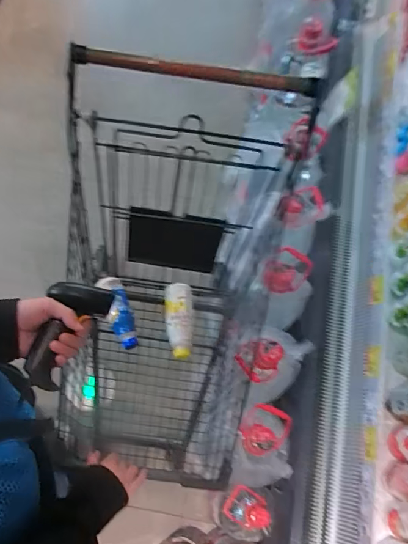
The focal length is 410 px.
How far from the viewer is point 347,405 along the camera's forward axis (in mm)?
1159

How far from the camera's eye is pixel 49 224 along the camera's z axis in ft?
6.145

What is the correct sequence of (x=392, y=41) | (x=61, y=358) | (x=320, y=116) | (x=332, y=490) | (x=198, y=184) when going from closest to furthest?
(x=61, y=358) < (x=198, y=184) < (x=332, y=490) < (x=320, y=116) < (x=392, y=41)

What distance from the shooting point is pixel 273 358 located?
108.7cm

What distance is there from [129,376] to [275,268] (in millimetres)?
507

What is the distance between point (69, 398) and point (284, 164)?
0.624 metres

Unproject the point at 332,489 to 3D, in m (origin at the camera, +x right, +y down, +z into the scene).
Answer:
(0.357, 0.610, 1.096)

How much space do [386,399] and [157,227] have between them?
0.765 metres

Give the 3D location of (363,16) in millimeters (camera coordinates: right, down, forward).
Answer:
(570, -921, 1851)

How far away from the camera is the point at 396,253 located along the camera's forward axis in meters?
1.275

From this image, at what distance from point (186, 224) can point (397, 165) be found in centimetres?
84.2

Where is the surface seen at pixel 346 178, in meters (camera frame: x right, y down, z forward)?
(0.481, -0.303, 1.606)

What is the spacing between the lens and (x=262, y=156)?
2.781ft

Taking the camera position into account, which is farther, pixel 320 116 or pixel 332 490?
pixel 320 116

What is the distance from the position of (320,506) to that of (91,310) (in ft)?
3.170

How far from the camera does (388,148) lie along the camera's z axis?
151.9cm

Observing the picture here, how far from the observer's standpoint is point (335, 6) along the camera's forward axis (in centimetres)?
189.4

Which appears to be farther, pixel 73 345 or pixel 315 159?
pixel 315 159

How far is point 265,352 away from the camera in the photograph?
1.076 meters

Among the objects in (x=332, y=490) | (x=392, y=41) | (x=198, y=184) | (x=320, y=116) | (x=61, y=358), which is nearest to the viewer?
(x=61, y=358)

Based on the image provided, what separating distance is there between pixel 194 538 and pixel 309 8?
2053 mm

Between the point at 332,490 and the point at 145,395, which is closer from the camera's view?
the point at 145,395

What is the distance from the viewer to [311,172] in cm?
167.9
